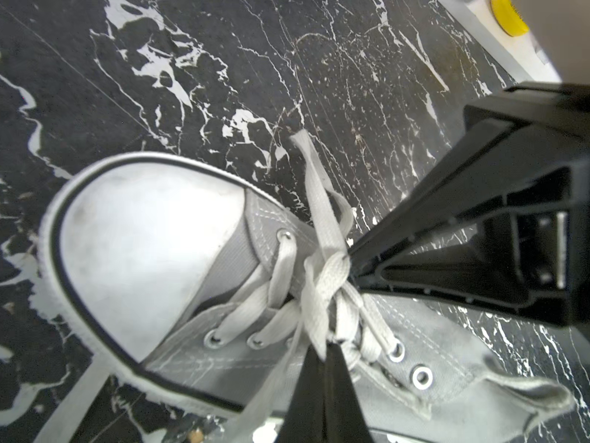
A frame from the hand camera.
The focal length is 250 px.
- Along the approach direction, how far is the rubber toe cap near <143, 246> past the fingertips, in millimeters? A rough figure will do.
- 24 mm
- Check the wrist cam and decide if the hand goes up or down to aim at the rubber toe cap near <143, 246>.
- up
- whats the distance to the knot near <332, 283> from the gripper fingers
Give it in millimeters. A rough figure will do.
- 26 mm
